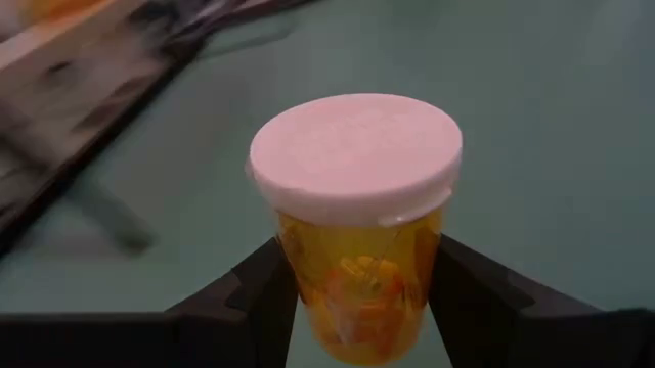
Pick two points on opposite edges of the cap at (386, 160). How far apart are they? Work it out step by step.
Actual size ≈ 4.4 cm
Edge pixels: (250, 160), (460, 160)
Size in the image = 460 − 250 = 210 px
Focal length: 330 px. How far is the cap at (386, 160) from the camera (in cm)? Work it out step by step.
Depth = focal length × actual size ÷ size in the image = 330 × 4.4 ÷ 210 = 6.9 cm
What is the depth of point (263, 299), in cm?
6.5
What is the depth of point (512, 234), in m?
0.18
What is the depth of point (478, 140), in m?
0.23
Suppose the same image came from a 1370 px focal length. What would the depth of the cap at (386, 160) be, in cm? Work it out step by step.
Depth = focal length × actual size ÷ size in the image = 1370 × 4.4 ÷ 210 = 28.7 cm
